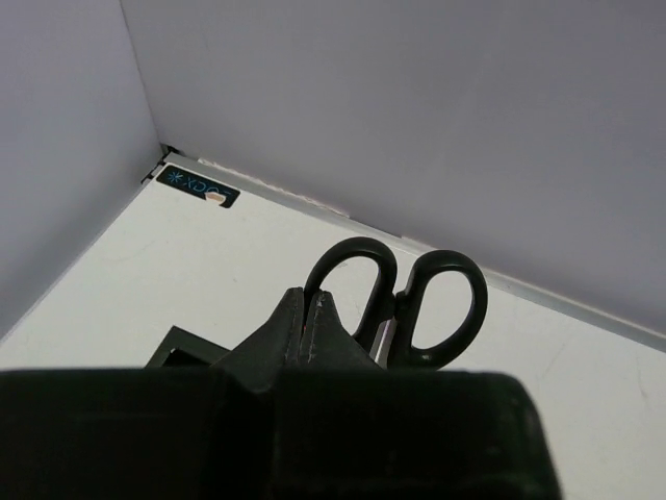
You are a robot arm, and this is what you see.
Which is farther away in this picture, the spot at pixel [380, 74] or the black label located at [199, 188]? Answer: black label located at [199, 188]
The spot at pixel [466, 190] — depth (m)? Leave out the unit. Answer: 0.458
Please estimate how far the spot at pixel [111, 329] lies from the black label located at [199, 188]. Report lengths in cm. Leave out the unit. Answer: 21.4
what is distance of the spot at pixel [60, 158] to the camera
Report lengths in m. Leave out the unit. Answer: 0.433
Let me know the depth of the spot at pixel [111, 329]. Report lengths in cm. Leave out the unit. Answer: 42.4
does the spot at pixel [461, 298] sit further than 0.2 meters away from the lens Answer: Yes.
